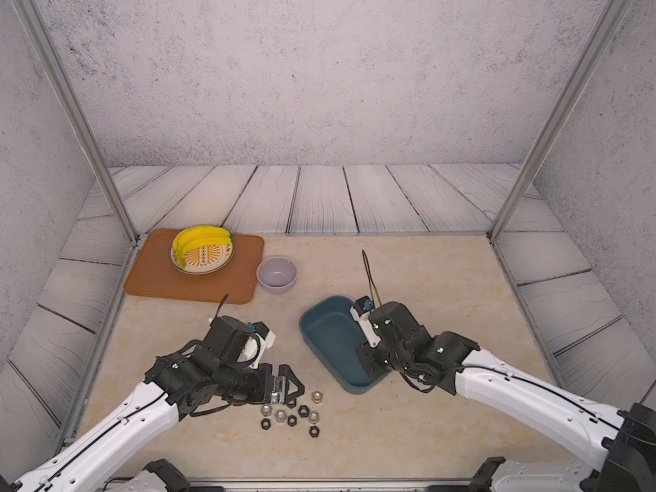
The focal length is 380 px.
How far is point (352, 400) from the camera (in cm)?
88.6
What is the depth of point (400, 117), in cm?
97.2
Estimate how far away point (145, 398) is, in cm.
50.6
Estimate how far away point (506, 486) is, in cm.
60.6
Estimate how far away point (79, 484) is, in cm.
42.3
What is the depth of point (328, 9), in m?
0.79
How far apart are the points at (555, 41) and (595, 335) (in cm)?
65.8
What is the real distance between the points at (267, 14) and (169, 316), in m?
0.77
